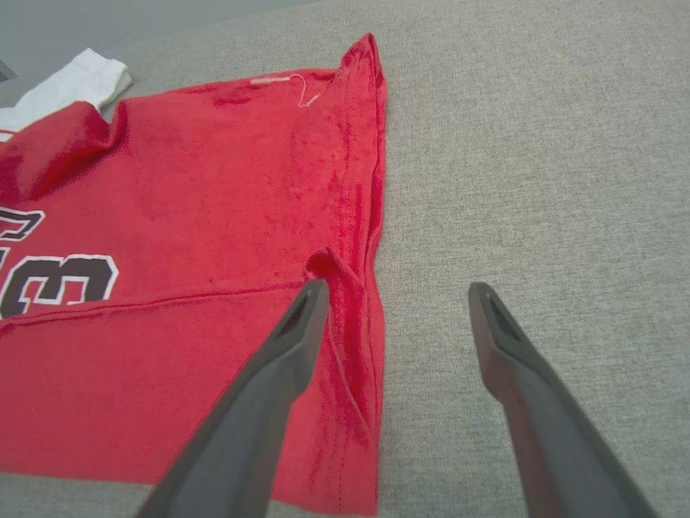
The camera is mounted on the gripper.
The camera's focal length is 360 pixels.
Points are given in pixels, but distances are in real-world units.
Q: How far off is the spot at (75, 328) from the spot at (359, 262)? Roughly is fine. Write numbers in words.
A: sixteen centimetres
Q: How far off is the spot at (26, 479) from the spot at (614, 267)? Roughly is fine. Write numbers in words.
A: twenty-nine centimetres
Q: How far off is the spot at (128, 362) from the spot at (88, 207)? Roughly is fine. Write numbers in words.
A: eleven centimetres
Q: What's the additional depth of the spot at (26, 479) compared with the spot at (351, 481)? Roughly is fine. Write numbers in words.
A: four centimetres
Q: Of the spot at (88, 207) and the spot at (359, 262), which lies nearer to the camera?
A: the spot at (359, 262)
Q: how far away is the spot at (128, 362) from the camera in this shot
Roughly is fine. Write numbers in words.
A: eighteen centimetres
